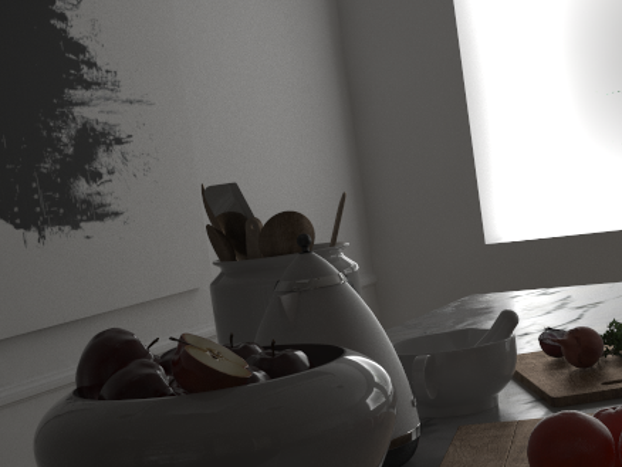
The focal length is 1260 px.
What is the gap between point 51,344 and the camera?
309cm

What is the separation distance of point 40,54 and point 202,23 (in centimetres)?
83

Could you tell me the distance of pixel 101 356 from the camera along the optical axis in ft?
3.08

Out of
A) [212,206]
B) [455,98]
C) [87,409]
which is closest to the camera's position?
[87,409]

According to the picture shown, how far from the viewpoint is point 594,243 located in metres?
4.32

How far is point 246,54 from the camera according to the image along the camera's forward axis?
406 centimetres

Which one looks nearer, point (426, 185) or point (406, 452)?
point (406, 452)

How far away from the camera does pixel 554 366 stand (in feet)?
5.14

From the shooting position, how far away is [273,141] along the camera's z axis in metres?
4.16

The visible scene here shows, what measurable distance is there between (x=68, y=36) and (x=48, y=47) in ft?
0.30

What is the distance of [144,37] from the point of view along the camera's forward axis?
350cm

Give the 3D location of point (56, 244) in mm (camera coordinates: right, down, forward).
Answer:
(-621, 28, 3084)

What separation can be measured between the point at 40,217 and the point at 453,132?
6.24ft

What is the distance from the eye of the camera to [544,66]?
187 inches

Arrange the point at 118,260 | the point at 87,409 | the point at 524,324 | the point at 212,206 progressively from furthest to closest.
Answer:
the point at 118,260
the point at 524,324
the point at 212,206
the point at 87,409

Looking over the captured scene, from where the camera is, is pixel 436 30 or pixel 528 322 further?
pixel 436 30

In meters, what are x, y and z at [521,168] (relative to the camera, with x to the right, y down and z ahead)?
(0.81, -0.25, 4.83)

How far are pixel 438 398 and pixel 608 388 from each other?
19cm

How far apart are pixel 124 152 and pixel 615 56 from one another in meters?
2.09

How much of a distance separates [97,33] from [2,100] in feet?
1.44

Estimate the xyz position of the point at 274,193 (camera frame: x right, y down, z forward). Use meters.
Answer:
(-0.12, -0.13, 4.13)

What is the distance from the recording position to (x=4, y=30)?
3009 mm

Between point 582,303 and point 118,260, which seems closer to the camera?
point 582,303
